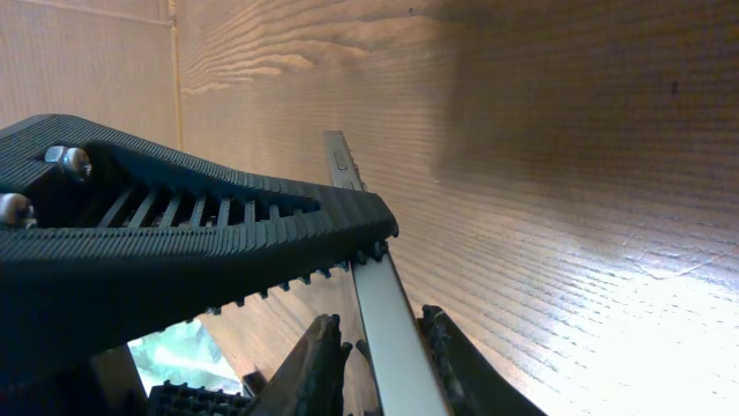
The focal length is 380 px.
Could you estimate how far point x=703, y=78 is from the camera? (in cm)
12.4
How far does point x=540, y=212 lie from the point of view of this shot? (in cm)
17.4
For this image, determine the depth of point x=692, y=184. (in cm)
12.9
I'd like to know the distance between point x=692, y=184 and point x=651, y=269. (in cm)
3.4
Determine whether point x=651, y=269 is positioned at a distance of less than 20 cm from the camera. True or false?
true
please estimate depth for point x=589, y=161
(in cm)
15.5
